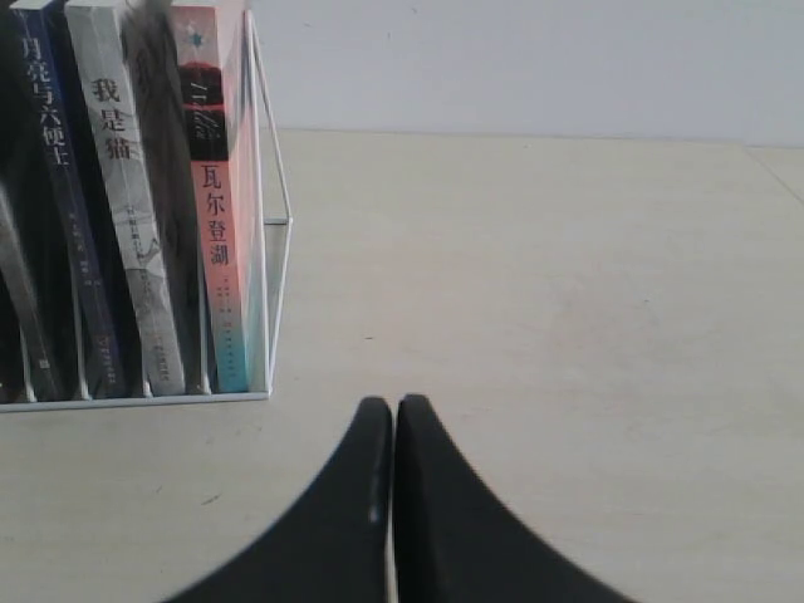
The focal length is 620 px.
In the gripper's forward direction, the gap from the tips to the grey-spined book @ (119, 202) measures 16.9 cm.
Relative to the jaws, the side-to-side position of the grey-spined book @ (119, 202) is 12.1 cm left.
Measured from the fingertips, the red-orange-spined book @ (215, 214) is 19.5 cm away.
